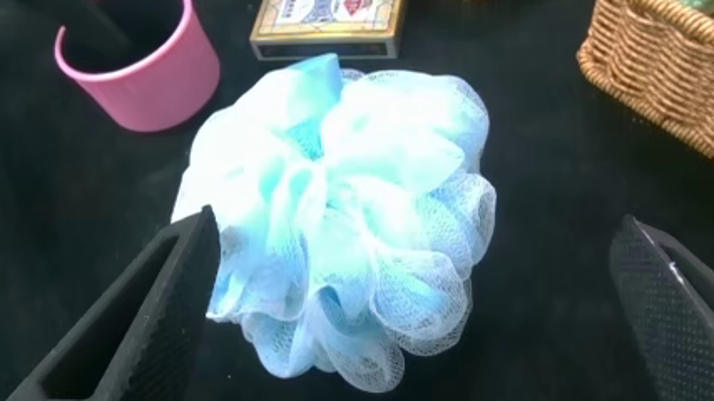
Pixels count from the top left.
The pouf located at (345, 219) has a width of 0.124 m.
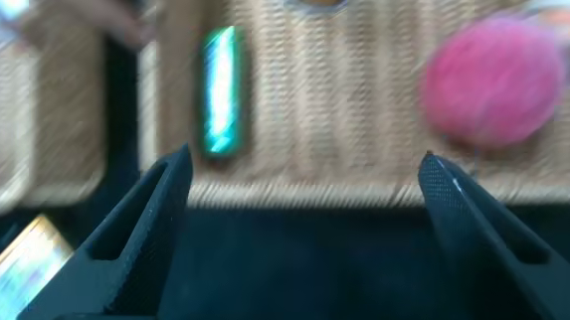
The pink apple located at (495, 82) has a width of 0.062 m.
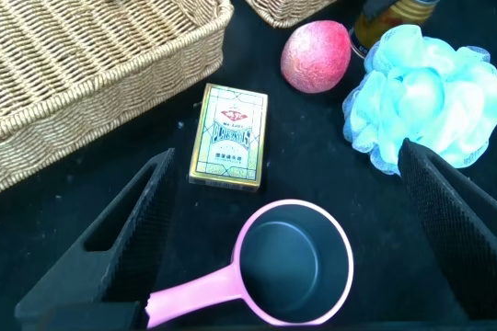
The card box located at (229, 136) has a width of 0.060 m.
